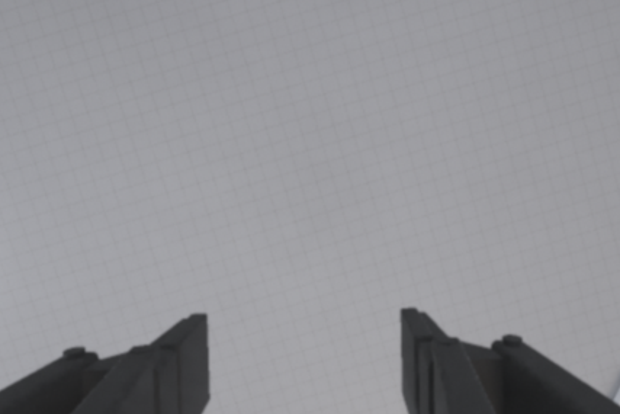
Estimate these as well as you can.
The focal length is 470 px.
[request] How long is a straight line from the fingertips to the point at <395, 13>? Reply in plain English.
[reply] I estimate 179 mm.
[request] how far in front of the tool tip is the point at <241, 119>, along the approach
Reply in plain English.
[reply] 110 mm forward.
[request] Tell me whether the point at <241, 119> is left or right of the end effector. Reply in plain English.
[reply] From what I can see, left.
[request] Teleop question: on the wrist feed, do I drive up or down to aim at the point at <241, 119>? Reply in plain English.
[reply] Up from the camera's view.
